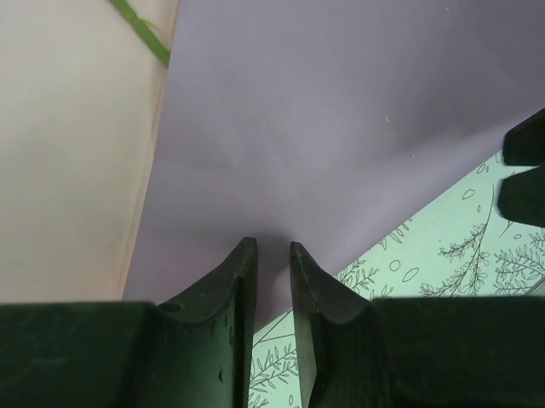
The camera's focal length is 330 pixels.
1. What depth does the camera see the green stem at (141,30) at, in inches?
5.4 inches.
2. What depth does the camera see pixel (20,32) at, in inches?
4.9 inches.
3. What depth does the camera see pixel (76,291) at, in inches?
5.3 inches.
